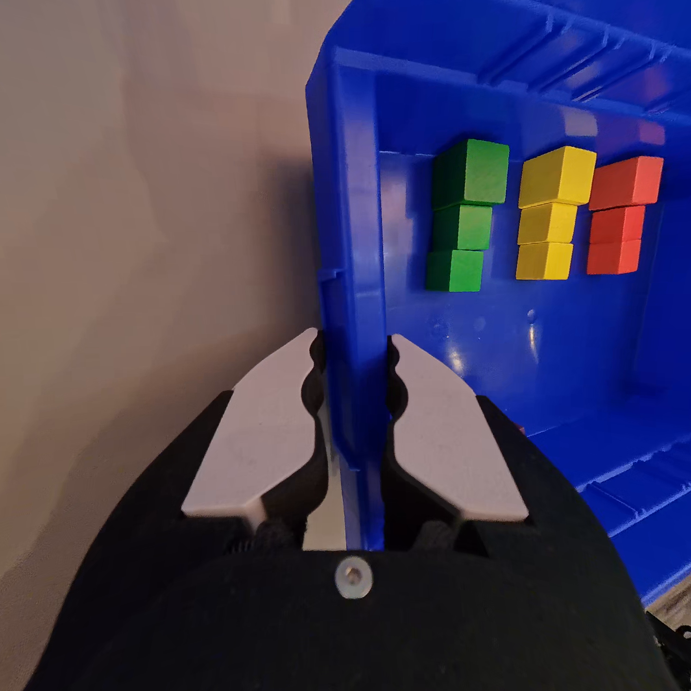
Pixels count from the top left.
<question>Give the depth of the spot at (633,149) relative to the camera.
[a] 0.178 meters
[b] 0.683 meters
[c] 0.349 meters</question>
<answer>a</answer>
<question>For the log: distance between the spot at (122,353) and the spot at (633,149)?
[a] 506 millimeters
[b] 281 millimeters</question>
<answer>b</answer>
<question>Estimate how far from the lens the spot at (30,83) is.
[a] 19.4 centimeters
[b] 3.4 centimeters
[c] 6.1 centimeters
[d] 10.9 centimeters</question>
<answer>d</answer>
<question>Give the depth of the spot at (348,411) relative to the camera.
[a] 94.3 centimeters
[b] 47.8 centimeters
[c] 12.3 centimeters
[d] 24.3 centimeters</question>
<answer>c</answer>
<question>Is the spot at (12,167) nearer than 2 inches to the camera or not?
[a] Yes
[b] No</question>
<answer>b</answer>
